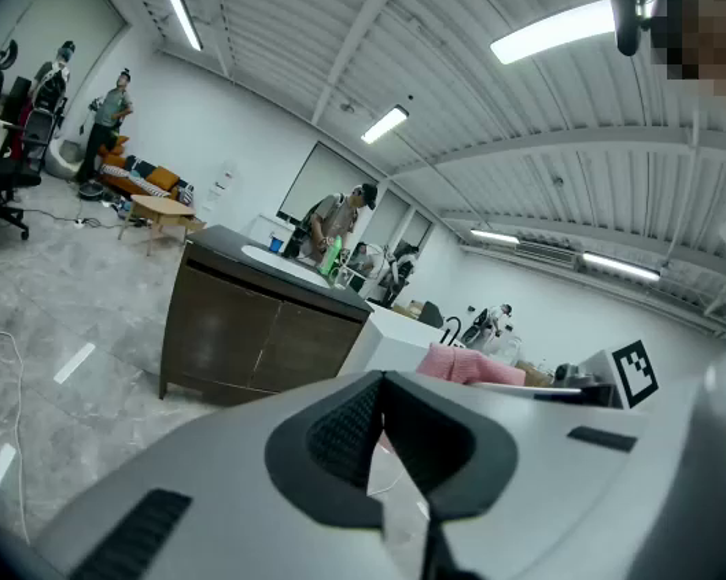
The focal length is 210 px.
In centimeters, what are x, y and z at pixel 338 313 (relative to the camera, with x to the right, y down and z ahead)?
(-10.7, 10.2, 89.6)

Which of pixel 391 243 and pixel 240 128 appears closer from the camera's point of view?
pixel 240 128

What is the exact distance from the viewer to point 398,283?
4.82m

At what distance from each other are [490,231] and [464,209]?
0.77 metres

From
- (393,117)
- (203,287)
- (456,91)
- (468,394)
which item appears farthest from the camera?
(393,117)

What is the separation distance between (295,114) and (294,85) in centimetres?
62.4

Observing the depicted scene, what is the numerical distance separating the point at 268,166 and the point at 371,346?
379.6 centimetres

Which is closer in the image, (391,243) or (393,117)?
(393,117)

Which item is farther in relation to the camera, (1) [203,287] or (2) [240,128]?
(2) [240,128]

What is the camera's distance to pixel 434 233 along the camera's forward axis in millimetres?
5063

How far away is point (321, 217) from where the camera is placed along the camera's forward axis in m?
1.79

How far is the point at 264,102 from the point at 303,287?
4.35 m

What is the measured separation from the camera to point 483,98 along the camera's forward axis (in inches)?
53.12

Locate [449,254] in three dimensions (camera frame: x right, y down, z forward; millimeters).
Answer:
(2384, -967, 5372)

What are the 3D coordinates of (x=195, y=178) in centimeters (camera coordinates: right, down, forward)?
(-305.1, -192.1, 286.8)

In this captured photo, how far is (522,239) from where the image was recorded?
3.56 metres

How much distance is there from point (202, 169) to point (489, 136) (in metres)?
4.56

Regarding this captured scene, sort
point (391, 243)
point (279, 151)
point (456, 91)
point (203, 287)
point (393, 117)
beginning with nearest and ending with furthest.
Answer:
1. point (203, 287)
2. point (456, 91)
3. point (393, 117)
4. point (279, 151)
5. point (391, 243)

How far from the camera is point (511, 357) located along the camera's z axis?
3.48 metres

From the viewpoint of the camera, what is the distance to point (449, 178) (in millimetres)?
3225

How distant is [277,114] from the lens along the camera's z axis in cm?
300.7

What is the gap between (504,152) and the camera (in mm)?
1733

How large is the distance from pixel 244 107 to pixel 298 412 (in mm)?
4805
